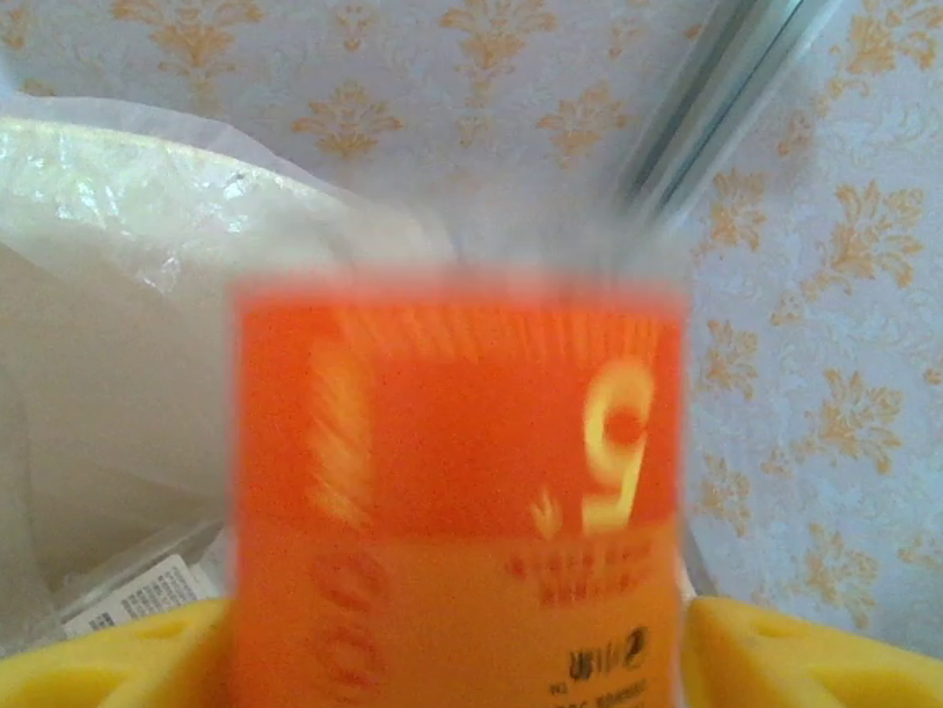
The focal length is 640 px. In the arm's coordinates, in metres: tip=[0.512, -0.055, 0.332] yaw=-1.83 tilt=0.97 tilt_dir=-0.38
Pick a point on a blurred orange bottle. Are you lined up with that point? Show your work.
Blurred orange bottle: at (459, 537)
Going straight down, the gripper lands at: (467, 626)
Offset right in the picture ≈ -0.008 m
Offset up in the picture ≈ 0.002 m
Picture right, in the arm's axes = (cos(yaw), sin(yaw)) = (cos(-1.83), sin(-1.83)) = (-0.256, -0.967)
Picture up, in the arm's axes = (-sin(yaw), cos(yaw)) = (0.967, -0.256)
Move = offset right · picture right + offset up · picture up = -0.008 · (-0.256, -0.967) + 0.002 · (0.967, -0.256) = (0.004, 0.007) m
Goal = tip + move = (0.512, -0.055) + (0.004, 0.007) = (0.516, -0.048) m
Length of the move = √(0.004² + 0.007²) = 0.008 m
Lined up (within 0.02 m)? 0.008 < 0.02, so yes
